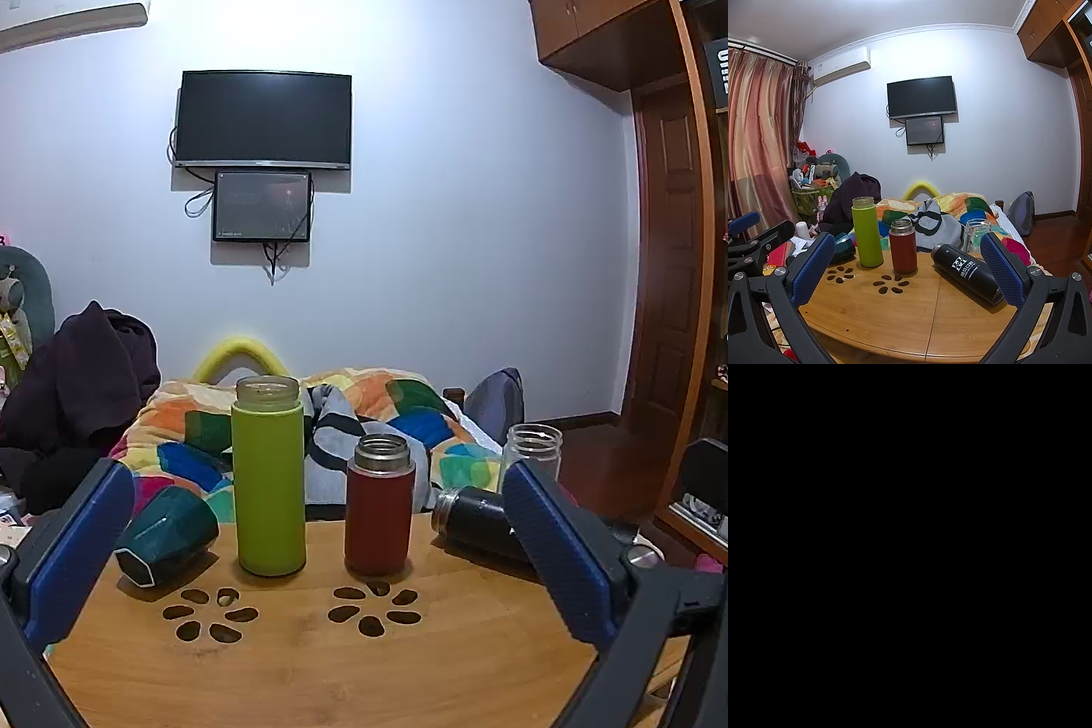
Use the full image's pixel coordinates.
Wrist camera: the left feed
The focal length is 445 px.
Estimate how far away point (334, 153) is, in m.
1.77
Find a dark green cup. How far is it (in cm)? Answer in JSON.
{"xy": [168, 536], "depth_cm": 33.9}
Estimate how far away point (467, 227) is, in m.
1.97
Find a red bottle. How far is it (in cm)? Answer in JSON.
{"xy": [381, 505], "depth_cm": 35.8}
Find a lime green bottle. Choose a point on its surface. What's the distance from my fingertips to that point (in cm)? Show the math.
Where the fingertips would meet: pixel (318, 451), depth ≈ 13.1 cm
Lime green bottle: pixel (268, 475), depth ≈ 35.6 cm
Forward = object depth - fingertip depth = 35.6 - 13.1 = 22.5 cm
Right of the fingertips ≈ -4.3 cm
Down from the fingertips ≈ 8.2 cm
Distance = √(forward² + right² + down²) = √(22.5² + (-4.3)² + 8.2²) = 24.3 cm
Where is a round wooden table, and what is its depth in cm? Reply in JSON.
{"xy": [319, 684], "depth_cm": 23.2}
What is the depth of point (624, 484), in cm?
162.2
